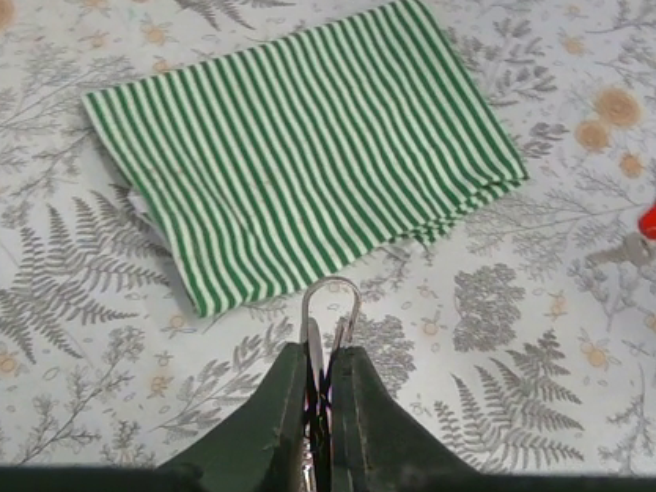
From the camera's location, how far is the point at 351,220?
0.429m

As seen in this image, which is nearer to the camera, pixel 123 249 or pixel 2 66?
pixel 123 249

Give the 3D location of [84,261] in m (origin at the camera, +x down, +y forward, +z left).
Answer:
(0.011, 0.408, 0.162)

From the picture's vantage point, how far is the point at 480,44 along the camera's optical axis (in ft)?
1.713

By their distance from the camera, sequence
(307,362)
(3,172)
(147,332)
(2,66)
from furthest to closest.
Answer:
1. (2,66)
2. (3,172)
3. (147,332)
4. (307,362)

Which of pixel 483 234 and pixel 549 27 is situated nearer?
pixel 483 234

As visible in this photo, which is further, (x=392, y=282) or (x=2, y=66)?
(x=2, y=66)

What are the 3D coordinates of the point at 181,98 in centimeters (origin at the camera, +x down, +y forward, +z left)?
(-10.7, 45.2, 10.7)

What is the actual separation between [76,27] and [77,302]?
0.732 feet

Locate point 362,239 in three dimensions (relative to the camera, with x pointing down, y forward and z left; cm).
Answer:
(-0.4, 41.7, -2.3)

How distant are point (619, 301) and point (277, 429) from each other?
1.380 ft

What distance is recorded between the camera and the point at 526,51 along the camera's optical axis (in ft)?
1.726

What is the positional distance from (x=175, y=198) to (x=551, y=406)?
28.7 cm

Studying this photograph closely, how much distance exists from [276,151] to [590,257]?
0.247 meters

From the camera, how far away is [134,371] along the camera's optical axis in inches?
15.11

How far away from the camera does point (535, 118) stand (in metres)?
0.500

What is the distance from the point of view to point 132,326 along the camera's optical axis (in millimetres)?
395

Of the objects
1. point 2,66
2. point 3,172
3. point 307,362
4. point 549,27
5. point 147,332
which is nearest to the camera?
point 307,362

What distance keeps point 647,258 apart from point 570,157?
98mm

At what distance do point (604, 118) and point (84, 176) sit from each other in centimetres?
41.1

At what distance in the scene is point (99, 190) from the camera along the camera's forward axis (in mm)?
429

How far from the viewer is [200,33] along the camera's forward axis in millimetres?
491

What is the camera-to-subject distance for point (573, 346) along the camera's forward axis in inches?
16.80
